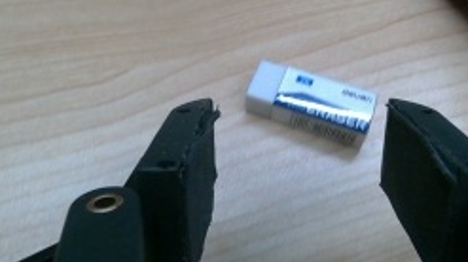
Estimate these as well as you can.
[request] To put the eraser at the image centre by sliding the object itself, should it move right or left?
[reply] left
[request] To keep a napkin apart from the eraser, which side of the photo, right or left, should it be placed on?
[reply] left
